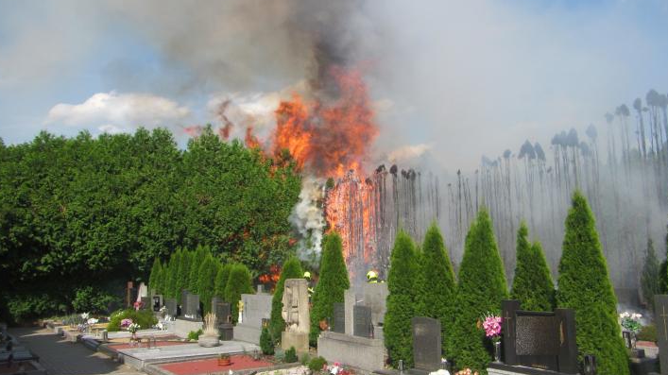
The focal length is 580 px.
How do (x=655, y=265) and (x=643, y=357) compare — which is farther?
(x=655, y=265)

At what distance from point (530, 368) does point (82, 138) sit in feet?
112

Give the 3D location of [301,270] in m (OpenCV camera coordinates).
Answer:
(-1.29, 3.33, 23.10)

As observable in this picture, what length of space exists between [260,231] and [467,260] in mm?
27372

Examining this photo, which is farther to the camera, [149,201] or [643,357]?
[149,201]

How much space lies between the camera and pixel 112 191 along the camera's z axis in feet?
117

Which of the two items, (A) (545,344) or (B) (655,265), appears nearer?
(A) (545,344)

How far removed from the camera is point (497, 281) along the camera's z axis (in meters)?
13.9

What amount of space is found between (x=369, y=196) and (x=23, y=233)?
2623 centimetres

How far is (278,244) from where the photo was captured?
41.6 m

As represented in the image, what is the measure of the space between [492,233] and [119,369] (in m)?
12.3

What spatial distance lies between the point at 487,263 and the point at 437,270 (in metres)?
1.67

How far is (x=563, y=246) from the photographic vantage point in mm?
12351

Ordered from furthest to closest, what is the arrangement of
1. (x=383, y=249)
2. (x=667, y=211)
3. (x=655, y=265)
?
(x=383, y=249) → (x=667, y=211) → (x=655, y=265)

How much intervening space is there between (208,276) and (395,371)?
16.8 metres

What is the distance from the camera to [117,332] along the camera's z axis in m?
27.8

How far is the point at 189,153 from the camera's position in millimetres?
41607

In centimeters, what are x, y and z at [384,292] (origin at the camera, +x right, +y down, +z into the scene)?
(174, 365, 2008)

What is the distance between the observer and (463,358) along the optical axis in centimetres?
1395

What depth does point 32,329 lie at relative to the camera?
113 feet

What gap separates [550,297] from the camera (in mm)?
12643

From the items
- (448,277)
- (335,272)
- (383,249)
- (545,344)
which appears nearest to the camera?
(545,344)

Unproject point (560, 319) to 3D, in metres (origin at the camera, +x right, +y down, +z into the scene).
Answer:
(4.50, 2.62, 11.48)
